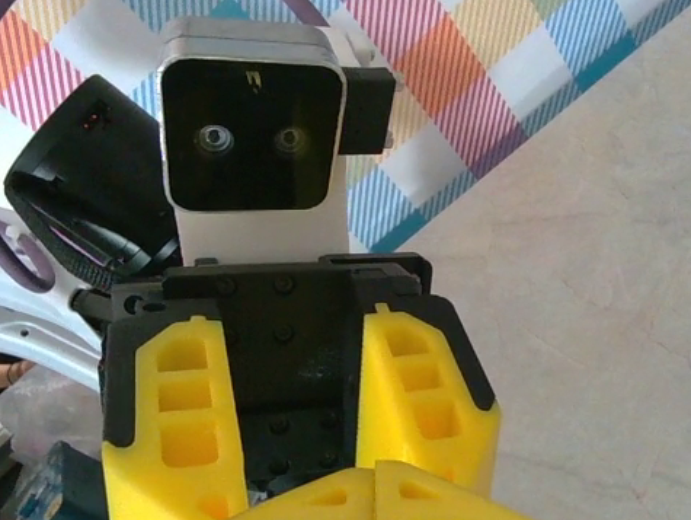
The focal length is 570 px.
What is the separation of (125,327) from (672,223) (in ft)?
1.52

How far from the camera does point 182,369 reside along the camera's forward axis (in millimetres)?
134

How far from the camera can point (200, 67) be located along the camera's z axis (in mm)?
129

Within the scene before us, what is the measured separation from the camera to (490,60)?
70.3 centimetres

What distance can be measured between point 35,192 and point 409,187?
593 millimetres

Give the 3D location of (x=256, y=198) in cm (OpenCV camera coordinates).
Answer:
(-2.4, -1.6, 15.6)

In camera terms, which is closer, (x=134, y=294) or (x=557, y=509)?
(x=134, y=294)

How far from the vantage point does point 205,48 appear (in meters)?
0.13

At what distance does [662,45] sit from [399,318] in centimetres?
64.1

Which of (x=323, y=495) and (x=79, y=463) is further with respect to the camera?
(x=79, y=463)

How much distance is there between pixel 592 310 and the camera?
464 mm

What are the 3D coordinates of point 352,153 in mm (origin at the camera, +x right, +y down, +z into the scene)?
(2, -29, 156)

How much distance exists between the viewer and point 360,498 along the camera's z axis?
76 millimetres

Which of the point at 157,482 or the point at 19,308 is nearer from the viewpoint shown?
the point at 157,482

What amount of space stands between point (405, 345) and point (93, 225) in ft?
0.44

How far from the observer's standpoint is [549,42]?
2.318 feet

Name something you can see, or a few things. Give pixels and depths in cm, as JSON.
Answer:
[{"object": "dark teal block", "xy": [50, 510], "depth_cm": 69.8}]

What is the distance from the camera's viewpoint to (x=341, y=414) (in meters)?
0.18
